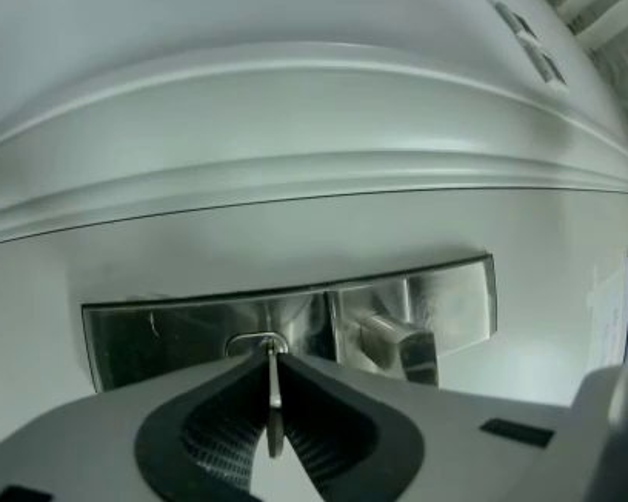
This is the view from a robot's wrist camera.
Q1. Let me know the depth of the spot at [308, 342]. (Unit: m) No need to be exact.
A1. 0.14 m.

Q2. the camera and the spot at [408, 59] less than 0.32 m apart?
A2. Yes.

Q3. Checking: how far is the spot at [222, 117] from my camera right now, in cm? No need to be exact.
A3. 13 cm.

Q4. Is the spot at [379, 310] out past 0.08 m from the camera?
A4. Yes.

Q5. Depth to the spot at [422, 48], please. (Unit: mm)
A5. 166 mm.

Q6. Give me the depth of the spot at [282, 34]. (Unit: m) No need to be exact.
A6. 0.14 m.

